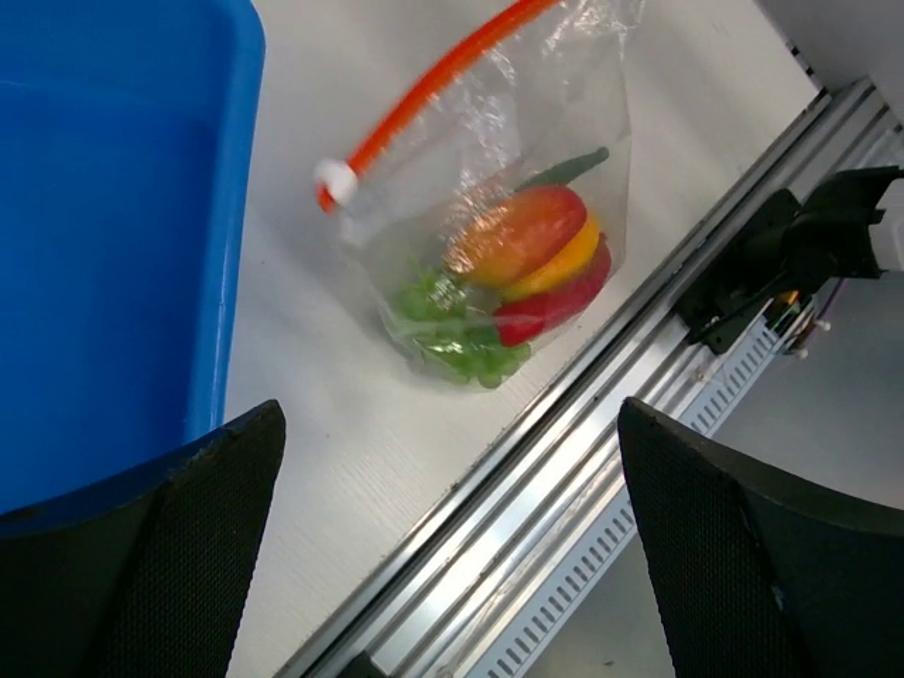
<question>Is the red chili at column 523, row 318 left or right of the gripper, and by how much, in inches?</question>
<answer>Right: 1.9 in</answer>
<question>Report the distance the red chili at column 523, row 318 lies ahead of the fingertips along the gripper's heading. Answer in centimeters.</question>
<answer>17.1 cm</answer>
